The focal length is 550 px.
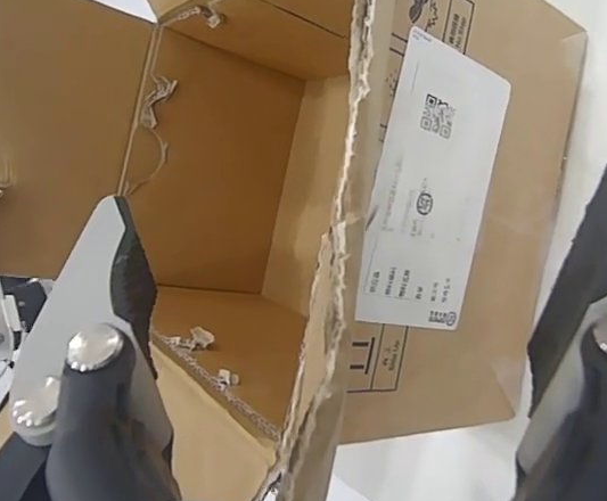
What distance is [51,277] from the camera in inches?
17.72

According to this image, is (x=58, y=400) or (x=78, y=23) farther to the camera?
(x=78, y=23)

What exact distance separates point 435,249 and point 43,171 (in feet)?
1.084

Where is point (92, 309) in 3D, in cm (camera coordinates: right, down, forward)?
(-3.8, 1.0, 10.4)

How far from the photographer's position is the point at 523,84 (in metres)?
0.265

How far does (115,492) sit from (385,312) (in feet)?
0.583

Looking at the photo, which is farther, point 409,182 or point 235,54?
point 235,54

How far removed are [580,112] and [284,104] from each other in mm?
295

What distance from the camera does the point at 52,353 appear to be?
0.319ft

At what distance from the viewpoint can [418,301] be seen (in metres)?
0.250

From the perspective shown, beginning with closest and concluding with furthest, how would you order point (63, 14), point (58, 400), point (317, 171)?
point (58, 400) < point (63, 14) < point (317, 171)

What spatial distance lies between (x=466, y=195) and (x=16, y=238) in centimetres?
34.8

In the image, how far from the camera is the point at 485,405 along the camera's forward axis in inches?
11.64

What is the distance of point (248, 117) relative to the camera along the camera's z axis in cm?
50.5

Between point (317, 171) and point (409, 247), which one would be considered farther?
point (317, 171)

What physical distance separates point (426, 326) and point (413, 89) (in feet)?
0.357

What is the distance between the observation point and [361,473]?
41.5cm

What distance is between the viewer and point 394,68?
0.711 ft

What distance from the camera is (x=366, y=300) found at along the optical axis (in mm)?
231

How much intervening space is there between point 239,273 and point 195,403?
0.250 meters

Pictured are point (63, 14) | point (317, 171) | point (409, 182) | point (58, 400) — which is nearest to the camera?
point (58, 400)

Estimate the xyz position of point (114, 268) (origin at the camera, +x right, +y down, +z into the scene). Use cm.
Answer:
(-3.7, 0.3, 11.1)

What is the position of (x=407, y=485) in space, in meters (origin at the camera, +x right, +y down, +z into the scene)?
(0.068, 0.158, 0.377)
